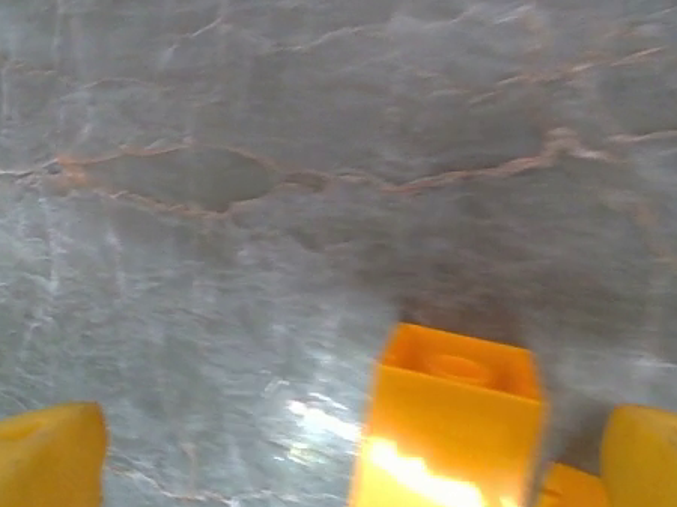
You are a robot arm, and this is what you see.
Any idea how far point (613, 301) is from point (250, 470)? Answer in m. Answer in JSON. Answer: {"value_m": 0.099}
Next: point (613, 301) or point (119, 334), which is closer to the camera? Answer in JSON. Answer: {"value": "point (613, 301)"}
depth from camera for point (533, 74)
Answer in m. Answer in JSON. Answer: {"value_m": 0.127}
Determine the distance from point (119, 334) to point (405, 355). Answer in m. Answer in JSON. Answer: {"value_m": 0.081}
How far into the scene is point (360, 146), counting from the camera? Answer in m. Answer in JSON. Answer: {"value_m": 0.138}
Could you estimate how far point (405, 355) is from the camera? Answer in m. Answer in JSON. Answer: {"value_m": 0.125}
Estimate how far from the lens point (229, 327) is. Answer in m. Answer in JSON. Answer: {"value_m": 0.153}
